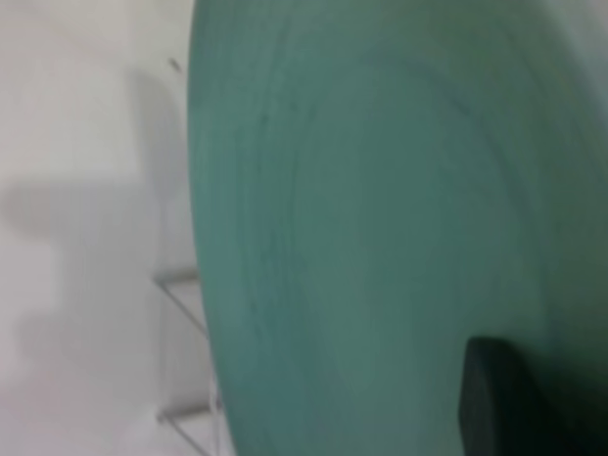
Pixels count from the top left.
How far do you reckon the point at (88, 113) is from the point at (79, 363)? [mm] 142 millimetres.
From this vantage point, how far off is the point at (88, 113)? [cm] 33.4 centimetres.
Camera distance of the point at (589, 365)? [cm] 11.2 centimetres.
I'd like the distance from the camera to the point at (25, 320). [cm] 32.5 centimetres.
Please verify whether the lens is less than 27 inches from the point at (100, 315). Yes.
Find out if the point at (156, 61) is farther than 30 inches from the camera No.
